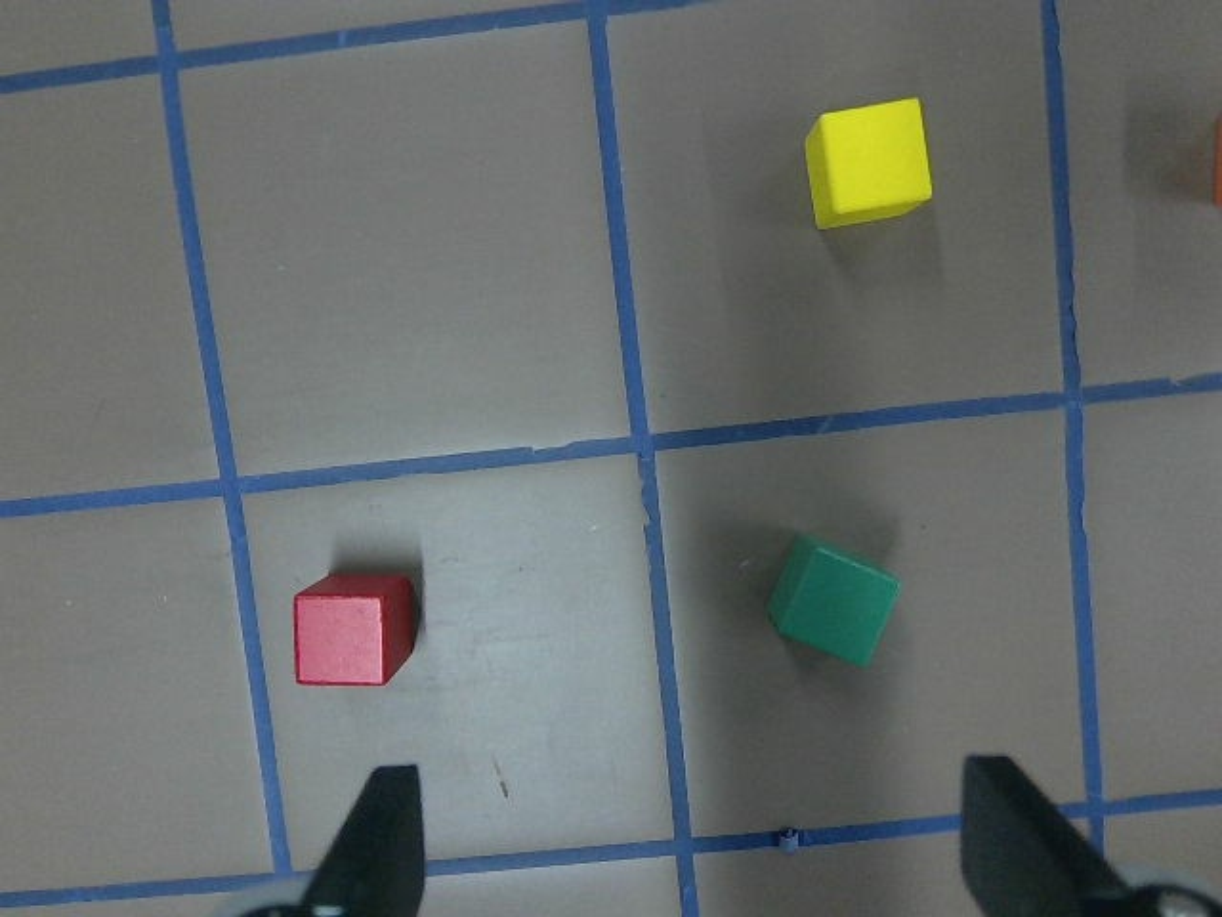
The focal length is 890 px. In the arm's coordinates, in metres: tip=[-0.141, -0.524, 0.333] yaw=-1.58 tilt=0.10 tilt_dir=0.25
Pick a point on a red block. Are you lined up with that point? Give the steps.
Red block: pixel (354, 621)
Going straight down, the gripper lands at: (658, 549)
Offset right in the image ≈ -0.160 m
Offset up in the image ≈ -0.028 m
Image right, in the arm's axes = (cos(yaw), sin(yaw)) = (cos(-1.58), sin(-1.58)) = (-0.009, -1.000)
Image up, in the arm's axes = (-sin(yaw), cos(yaw)) = (1.000, -0.009)
Move = offset right × image right + offset up × image up = -0.160 × (-0.009, -1.000) + (-0.028) × (1.000, -0.009) = (-0.027, 0.160) m
New position = tip + move = (-0.141, -0.524) + (-0.027, 0.160) = (-0.168, -0.364) m
Length of the move = √((-0.027)² + 0.160²) = 0.162 m
Lined up (within 0.02 m)? 0.162 ≥ 0.02, so no
